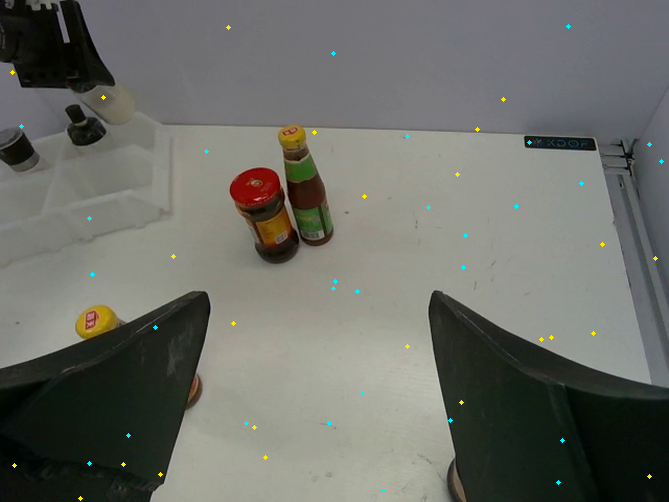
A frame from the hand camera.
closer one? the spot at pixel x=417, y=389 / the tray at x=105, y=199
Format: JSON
{"estimate": "spot at pixel x=417, y=389"}
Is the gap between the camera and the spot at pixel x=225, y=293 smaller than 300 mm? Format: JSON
{"estimate": false}
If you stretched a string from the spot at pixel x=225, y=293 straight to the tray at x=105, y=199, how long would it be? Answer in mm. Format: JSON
{"estimate_mm": 256}
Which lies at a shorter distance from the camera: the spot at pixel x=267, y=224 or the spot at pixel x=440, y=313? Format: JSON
{"estimate": "spot at pixel x=440, y=313"}
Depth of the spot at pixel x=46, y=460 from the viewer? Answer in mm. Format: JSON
{"estimate_mm": 67}
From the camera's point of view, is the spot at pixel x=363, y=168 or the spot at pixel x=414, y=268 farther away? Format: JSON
{"estimate": "spot at pixel x=363, y=168"}
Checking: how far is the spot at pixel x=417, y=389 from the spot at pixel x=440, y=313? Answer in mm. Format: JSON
{"estimate_mm": 366}
